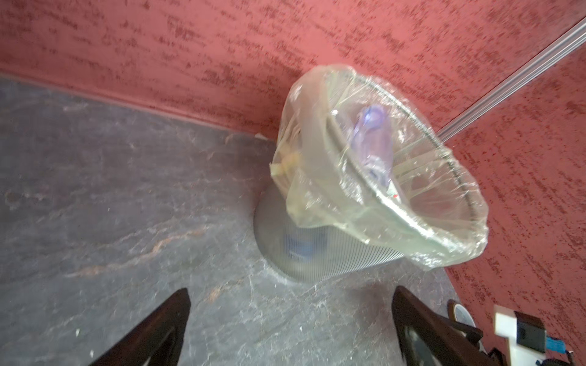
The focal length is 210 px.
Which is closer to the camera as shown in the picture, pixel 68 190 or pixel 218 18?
pixel 68 190

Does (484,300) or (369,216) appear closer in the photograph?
(369,216)

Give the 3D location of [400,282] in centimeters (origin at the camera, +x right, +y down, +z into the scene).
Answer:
(29.0, 24.9, 54.2)

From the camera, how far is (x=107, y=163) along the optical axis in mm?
352

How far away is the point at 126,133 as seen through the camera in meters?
0.394

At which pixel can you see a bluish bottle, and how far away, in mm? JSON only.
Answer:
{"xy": [372, 136], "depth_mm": 314}

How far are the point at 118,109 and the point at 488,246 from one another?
3.375 feet

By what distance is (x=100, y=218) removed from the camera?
0.309m

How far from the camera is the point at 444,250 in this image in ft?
0.643

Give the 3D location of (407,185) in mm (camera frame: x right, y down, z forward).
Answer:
(215, 7, 378)

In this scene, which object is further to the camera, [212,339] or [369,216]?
[212,339]

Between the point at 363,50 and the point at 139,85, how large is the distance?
0.477 meters

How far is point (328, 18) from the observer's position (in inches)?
15.05

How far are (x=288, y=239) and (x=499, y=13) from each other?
24.53 inches

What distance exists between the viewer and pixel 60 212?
29.1 centimetres

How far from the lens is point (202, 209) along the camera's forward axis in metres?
0.390

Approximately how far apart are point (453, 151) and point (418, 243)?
732mm

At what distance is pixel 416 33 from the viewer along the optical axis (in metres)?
0.436
